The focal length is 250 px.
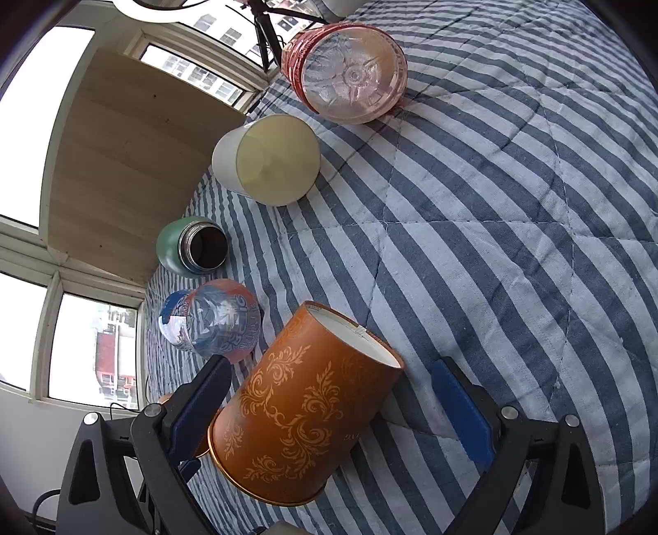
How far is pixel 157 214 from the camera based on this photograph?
0.48m

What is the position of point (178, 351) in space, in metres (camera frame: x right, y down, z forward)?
(-0.243, 0.105, 0.345)

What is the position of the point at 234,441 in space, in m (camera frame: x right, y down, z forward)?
(-0.041, 0.067, 0.088)

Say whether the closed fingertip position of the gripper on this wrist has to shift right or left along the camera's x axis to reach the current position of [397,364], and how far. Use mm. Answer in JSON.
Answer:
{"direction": "right", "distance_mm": 31}

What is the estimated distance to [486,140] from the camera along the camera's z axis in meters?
0.11

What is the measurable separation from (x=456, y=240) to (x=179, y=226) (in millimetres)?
277

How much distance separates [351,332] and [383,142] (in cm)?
13.4

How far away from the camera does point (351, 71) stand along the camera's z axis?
128 mm

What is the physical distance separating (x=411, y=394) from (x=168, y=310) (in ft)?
0.73

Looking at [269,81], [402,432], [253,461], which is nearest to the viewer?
[253,461]

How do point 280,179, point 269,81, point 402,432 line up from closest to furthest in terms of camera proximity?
point 402,432 → point 280,179 → point 269,81

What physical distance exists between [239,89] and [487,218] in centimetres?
61.6

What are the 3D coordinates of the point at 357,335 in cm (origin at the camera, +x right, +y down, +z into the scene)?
(1.4, 2.5, 12.7)

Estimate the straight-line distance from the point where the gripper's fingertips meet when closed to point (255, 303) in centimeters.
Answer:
10.4

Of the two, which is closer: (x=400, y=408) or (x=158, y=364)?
(x=400, y=408)

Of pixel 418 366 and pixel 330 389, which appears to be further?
pixel 418 366

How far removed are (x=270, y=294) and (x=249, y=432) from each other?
0.418 ft

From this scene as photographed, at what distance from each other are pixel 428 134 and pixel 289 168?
4.26 inches

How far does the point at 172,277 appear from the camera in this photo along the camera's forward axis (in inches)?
17.44

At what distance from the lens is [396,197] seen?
14.3 cm

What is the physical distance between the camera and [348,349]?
9.4 cm

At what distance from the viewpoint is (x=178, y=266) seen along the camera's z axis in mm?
257

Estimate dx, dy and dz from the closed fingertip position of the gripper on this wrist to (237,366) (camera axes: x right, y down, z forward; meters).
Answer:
(-0.088, 0.039, 0.090)

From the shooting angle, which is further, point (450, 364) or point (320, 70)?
point (320, 70)

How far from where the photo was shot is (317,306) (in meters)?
0.13

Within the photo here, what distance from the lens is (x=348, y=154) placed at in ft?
0.59

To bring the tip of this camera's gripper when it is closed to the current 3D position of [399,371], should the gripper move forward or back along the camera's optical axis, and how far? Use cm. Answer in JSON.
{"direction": "back", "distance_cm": 2.3}
